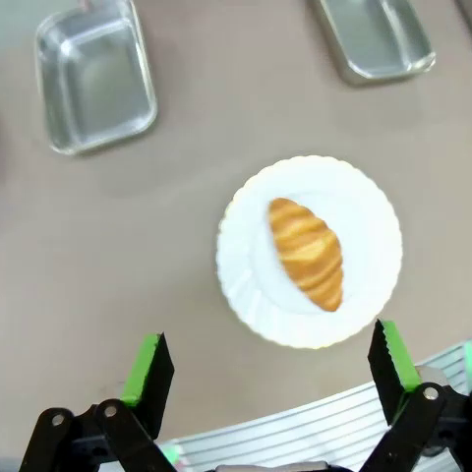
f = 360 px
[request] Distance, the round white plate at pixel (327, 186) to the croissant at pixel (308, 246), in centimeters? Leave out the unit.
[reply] 7.9
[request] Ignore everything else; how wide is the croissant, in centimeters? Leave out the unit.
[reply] 6.6
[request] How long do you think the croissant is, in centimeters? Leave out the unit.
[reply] 14.2
